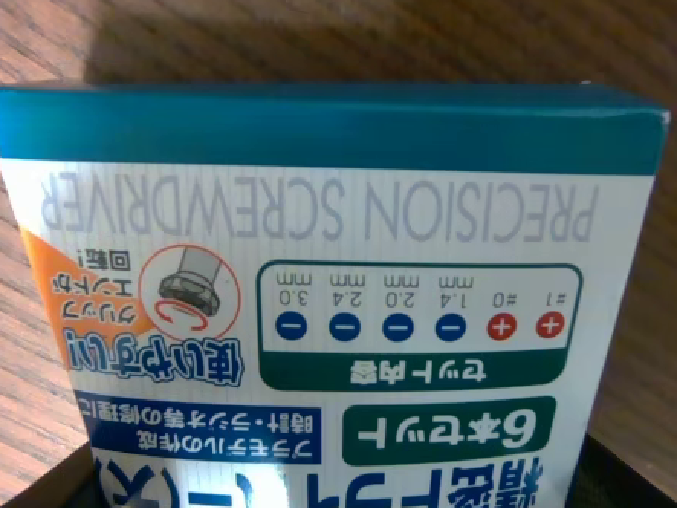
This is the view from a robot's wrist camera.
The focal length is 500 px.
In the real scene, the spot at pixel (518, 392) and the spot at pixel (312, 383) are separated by 26 millimetres, point to point.
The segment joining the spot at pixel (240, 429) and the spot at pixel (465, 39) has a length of 61 millimetres.
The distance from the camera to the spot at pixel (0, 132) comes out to 55 millimetres.
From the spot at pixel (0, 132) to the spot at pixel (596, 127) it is 64 millimetres.
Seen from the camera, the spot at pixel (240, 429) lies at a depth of 64 millimetres.
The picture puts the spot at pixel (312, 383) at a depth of 61 millimetres.
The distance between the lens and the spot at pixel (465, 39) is 69 millimetres.
